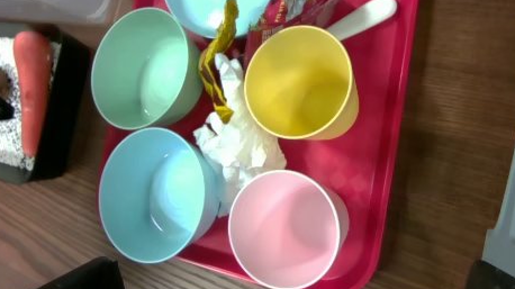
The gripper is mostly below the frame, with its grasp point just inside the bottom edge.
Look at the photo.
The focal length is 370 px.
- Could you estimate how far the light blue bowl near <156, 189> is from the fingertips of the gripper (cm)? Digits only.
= 31.2
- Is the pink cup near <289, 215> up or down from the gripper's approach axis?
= down
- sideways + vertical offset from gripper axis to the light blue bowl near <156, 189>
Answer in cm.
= left by 13.9, then down by 12.8
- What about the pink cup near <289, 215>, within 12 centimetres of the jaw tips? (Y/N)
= N
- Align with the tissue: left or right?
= left
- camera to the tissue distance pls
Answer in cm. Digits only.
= 29.2
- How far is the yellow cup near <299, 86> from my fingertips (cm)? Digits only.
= 22.3
